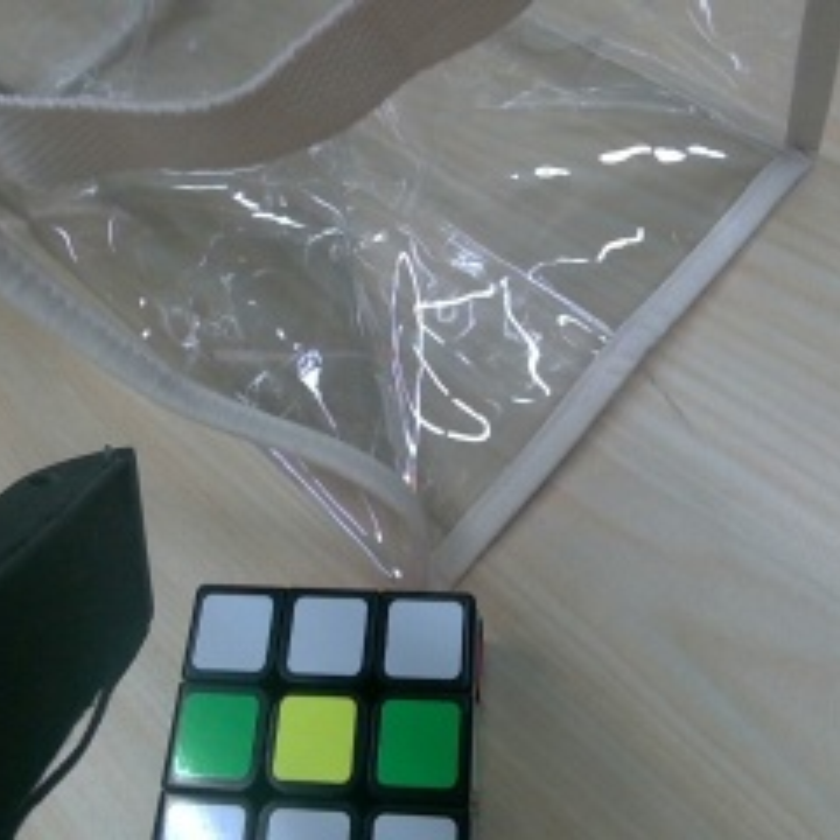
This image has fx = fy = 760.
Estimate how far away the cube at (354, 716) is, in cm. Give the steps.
Physical span ≈ 5.5 cm
Endpoints: (176, 711), (473, 720)
Span in the image = sqrt((473 - 176)^2 + (720 - 711)^2) = 297 px
Depth = focal length * physical span / span in the image = 760 * 5.5 / 297 = 14.1 cm
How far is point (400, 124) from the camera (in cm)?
27.6
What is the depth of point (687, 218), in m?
0.249
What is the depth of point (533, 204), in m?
0.256
